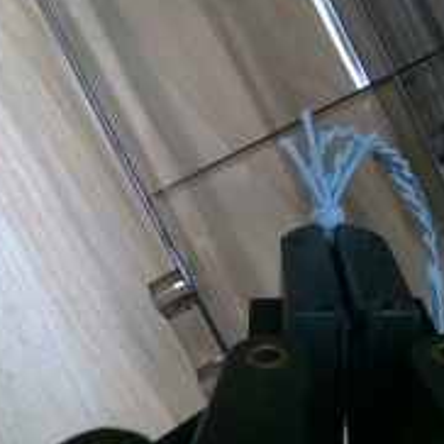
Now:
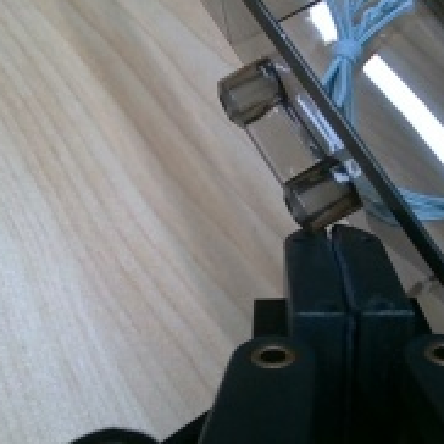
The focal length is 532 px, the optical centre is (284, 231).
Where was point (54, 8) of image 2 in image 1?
[12, 17]
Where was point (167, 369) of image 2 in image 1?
[135, 396]
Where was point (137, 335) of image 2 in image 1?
[110, 368]
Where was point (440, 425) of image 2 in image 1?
on the gripper
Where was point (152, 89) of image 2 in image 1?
[120, 128]
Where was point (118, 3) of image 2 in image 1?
[82, 18]
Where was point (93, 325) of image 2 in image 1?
[72, 359]
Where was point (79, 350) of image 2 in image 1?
[60, 379]
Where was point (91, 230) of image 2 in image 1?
[65, 273]
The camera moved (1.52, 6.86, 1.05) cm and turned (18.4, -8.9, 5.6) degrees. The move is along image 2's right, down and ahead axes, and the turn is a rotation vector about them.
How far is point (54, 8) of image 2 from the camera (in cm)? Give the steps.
In image 1: (12, 17)
Lens distortion: small
Corrected for the turn = (12, 17) rotated by (-18.4, 8.9, -5.6) degrees = (114, 225)
Disparity in y = 225 - 8 = 217 px
Pixels from centre = 225 - 231 = -6 px
Depth = (focal length × move down - pixels from centre × move ahead) / disparity = (532 × 6.86 - (-6) × 1.05) / 217 = (3649.52 - (-6.3)) / 217 = 3655.82 / 217 = 16.8 cm
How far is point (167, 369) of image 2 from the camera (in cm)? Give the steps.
In image 1: (135, 396)
Lens distortion: small
Corrected for the turn = (135, 396) rotated by (-18.4, 8.9, -5.6) degrees = (232, 616)
Disparity in y = 616 - 369 = 247 px
Pixels from centre = 616 - 231 = 385 px
Depth = (focal length × move down - pixels from centre × move ahead) / disparity = (532 × 6.86 - 385 × 1.05) / 247 = (3649.52 - 404.25) / 247 = 3245.27 / 247 = 13.1 cm
